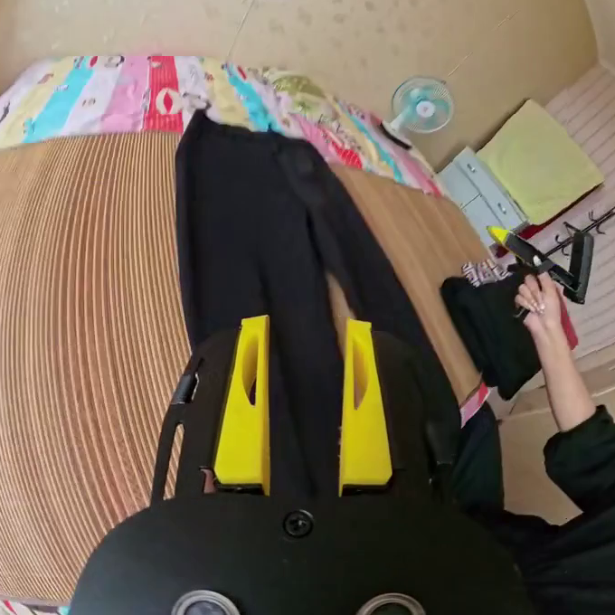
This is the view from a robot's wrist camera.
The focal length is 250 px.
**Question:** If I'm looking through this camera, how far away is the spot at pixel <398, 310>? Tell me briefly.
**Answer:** About 56.8 centimeters.

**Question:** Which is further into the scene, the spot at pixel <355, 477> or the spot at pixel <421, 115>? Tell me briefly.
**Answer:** Farther: the spot at pixel <421, 115>

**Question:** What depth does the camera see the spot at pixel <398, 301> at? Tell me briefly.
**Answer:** 58.2 centimeters from the camera.

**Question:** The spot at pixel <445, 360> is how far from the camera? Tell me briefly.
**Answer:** The camera is 59.8 centimeters from the spot at pixel <445, 360>.

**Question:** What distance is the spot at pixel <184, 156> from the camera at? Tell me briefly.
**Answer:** It's roughly 47.1 centimeters from the lens.

